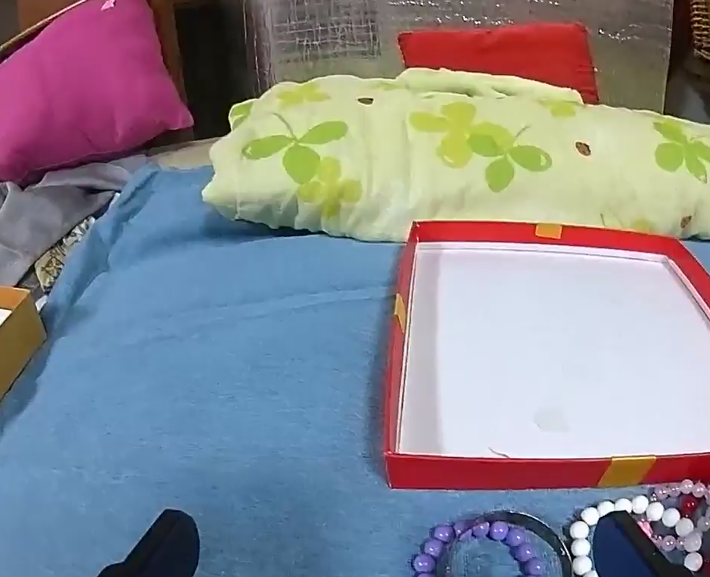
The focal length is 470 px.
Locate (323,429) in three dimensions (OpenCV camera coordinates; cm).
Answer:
(-1.9, 8.3, 26.4)

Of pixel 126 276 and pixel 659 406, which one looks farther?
pixel 126 276

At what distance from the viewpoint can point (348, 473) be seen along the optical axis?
9.23 inches

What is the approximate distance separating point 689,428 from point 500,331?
147 mm

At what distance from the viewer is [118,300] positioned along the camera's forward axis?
44.8 centimetres

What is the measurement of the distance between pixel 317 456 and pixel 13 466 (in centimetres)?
24.3

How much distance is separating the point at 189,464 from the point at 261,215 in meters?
0.301

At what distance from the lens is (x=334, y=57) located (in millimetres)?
991

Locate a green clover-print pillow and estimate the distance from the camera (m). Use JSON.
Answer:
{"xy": [507, 157], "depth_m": 0.459}

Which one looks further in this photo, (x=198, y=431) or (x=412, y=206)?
(x=412, y=206)

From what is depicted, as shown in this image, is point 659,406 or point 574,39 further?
point 574,39

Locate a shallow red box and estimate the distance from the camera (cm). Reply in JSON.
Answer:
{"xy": [590, 472], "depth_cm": 19.3}

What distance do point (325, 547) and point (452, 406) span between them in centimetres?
11.3

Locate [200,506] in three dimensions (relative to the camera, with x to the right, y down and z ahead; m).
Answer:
(-0.087, 0.115, 0.225)

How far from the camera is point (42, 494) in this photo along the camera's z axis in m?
0.238

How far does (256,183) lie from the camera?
467 millimetres

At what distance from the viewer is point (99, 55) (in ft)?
2.112

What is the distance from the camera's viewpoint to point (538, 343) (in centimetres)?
30.0

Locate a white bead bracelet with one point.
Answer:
(583, 544)

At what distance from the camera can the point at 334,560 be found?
0.626 feet
